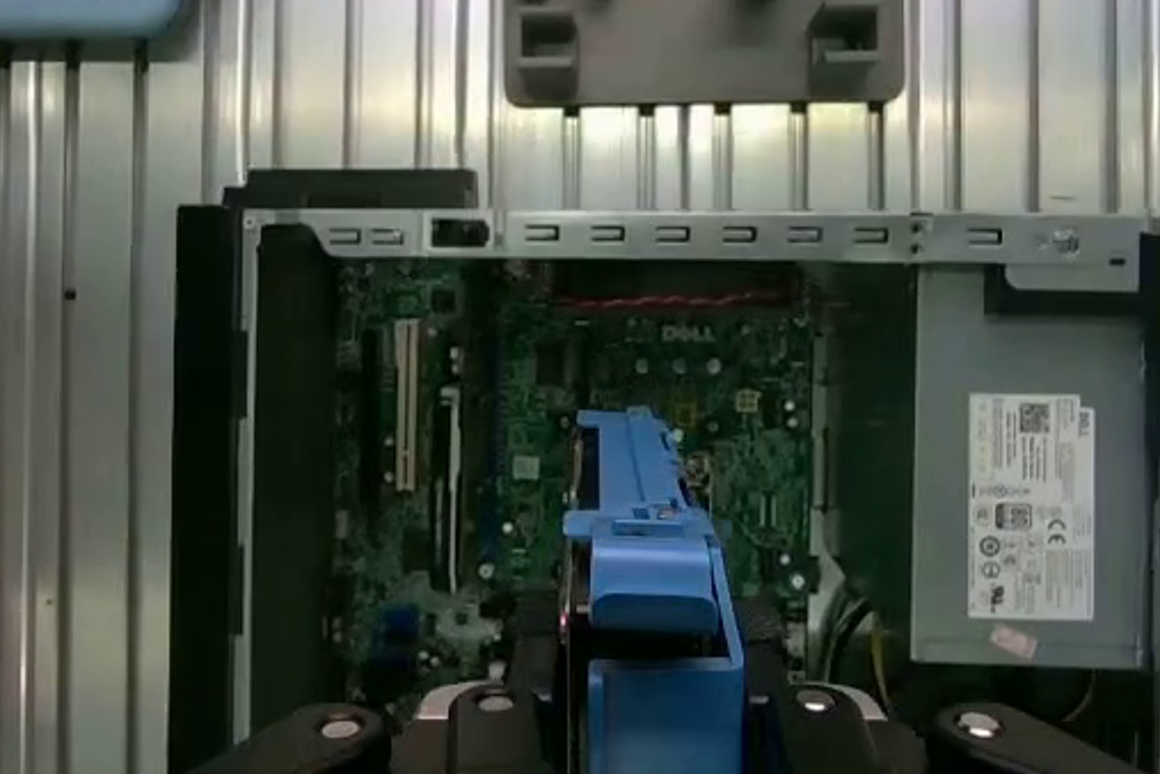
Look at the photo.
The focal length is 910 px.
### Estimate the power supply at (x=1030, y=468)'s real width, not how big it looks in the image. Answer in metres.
0.080 m

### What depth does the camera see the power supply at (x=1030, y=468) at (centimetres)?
31.3 cm

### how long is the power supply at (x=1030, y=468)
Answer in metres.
0.120 m

